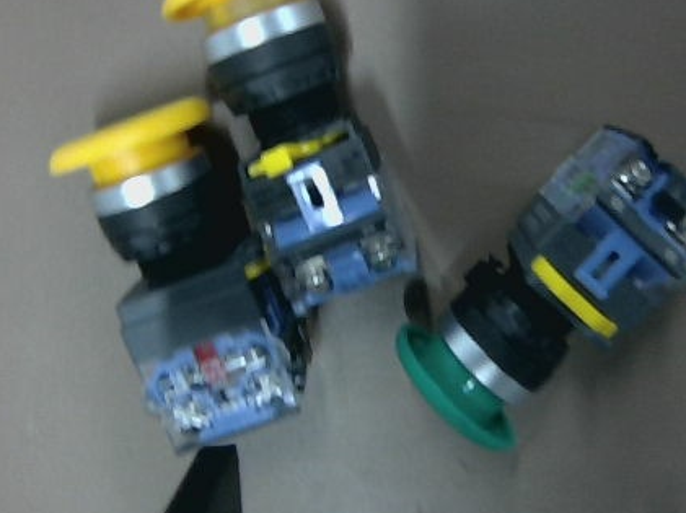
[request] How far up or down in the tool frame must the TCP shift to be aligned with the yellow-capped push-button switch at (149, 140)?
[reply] Up 6.7 centimeters
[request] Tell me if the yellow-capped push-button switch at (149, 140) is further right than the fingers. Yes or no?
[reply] No
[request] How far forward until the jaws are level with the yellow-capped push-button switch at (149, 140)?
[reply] 2.4 centimeters
